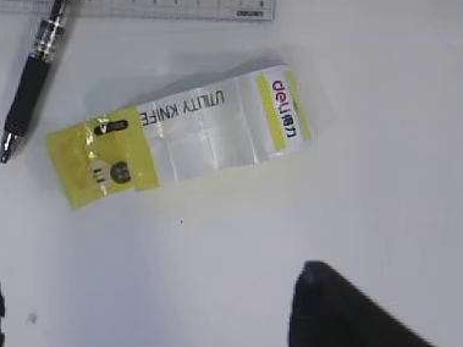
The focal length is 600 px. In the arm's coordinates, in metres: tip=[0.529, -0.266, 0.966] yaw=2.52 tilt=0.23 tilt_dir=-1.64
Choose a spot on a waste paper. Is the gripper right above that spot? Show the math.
Waste paper: at (175, 135)
Spot straight below the gripper: (175, 136)
Offset right in the image ~ 0.001 m
Offset up in the image ~ 0.001 m
Image right, in the arm's axes = (cos(yaw), sin(yaw)) = (cos(2.52), sin(2.52)) = (-0.813, 0.582)
Image up, in the arm's axes = (-sin(yaw), cos(yaw)) = (-0.582, -0.813)
Move = offset right * image right + offset up * image up = 0.001 * (-0.813, 0.582) + 0.001 * (-0.582, -0.813) = (-0.001, 0.000) m
Target = tip + move = (0.529, -0.266) + (-0.001, 0.000) = (0.528, -0.266) m
Distance to move = sqrt((-0.001)**2 + 0.000**2) = 0.001 m
Lined up (within 0.02 m)? 0.001 < 0.02, so yes
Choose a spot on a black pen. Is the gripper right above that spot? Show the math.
Black pen: at (58, 21)
Spot straight below the gripper: (175, 136)
Offset right in the image ~ -0.056 m
Offset up in the image ~ 0.049 m
Image right, in the arm's axes = (cos(yaw), sin(yaw)) = (cos(2.52), sin(2.52)) = (-0.813, 0.582)
Image up, in the arm's axes = (-sin(yaw), cos(yaw)) = (-0.582, -0.813)
Move = offset right * image right + offset up * image up = -0.056 * (-0.813, 0.582) + 0.049 * (-0.582, -0.813) = (0.017, -0.072) m
Target = tip + move = (0.529, -0.266) + (0.017, -0.072) = (0.546, -0.338) m
Distance to move = sqrt(0.017**2 + (-0.072)**2) = 0.074 m
Lined up (within 0.02 m)? 0.074 >= 0.02, so no
